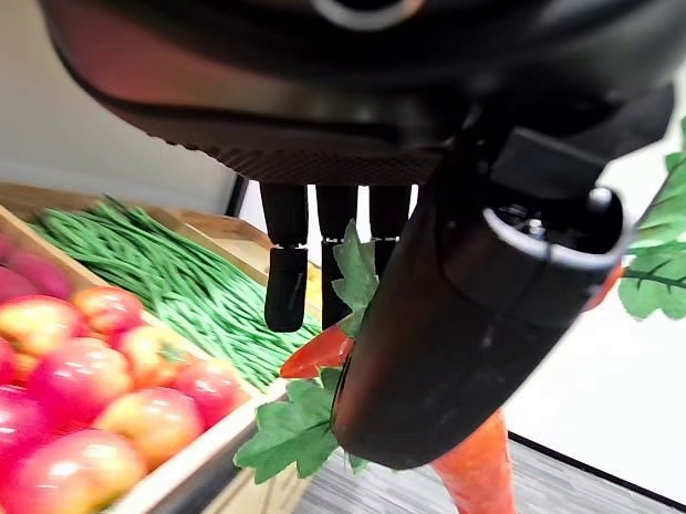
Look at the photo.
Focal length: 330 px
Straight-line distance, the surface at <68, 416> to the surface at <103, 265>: 282 millimeters.
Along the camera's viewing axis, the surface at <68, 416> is 252 millimeters out.
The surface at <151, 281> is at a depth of 494 millimeters.
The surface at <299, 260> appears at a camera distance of 165 millimeters.
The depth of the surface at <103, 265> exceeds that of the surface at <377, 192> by 339 millimeters.
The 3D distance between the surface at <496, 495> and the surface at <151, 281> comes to 491 millimeters.
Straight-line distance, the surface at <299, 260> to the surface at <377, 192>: 51 millimeters.
